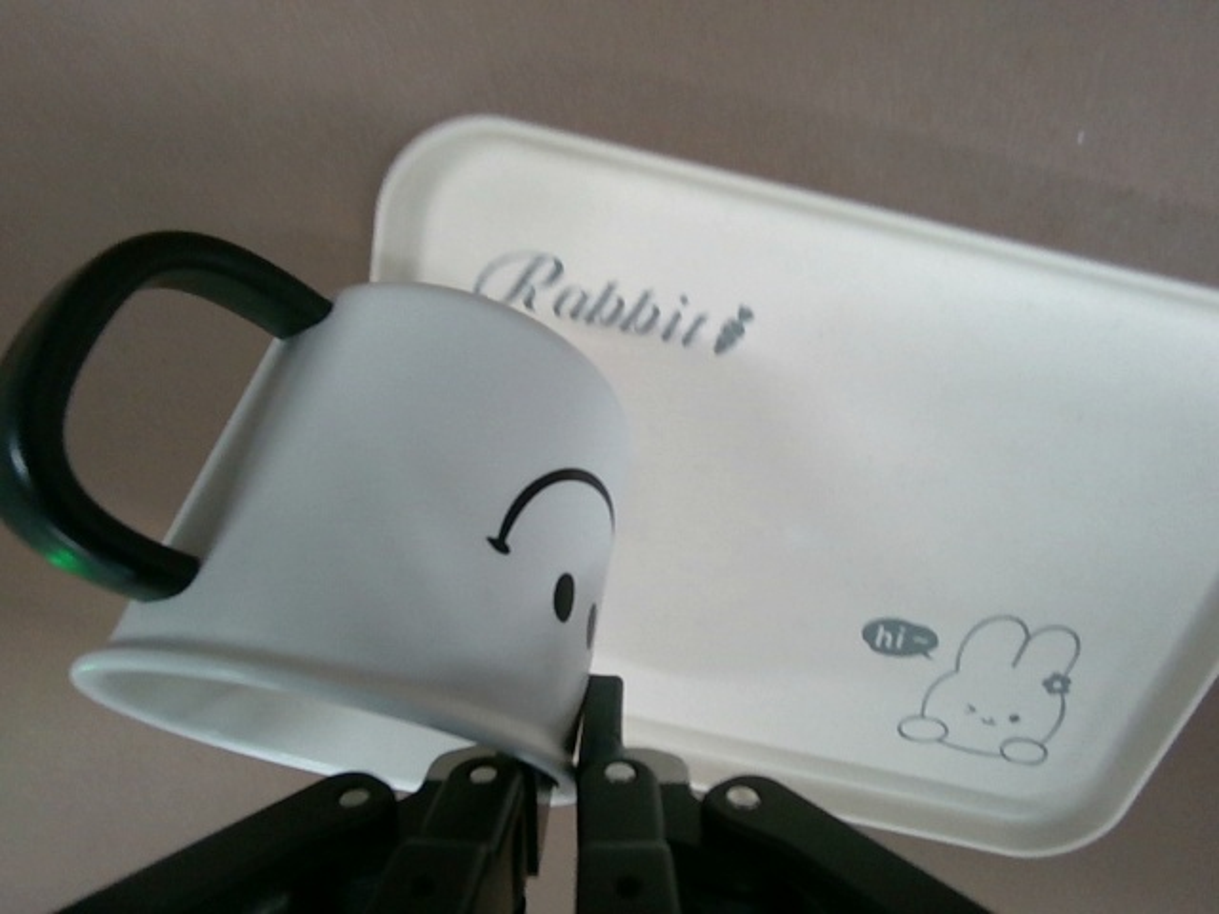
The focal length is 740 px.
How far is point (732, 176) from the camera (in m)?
0.214
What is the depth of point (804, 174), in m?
0.213
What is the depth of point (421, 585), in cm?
12.2
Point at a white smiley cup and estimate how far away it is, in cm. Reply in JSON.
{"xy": [370, 591], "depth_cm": 11.8}
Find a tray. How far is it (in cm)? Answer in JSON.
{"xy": [917, 570], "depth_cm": 25.6}
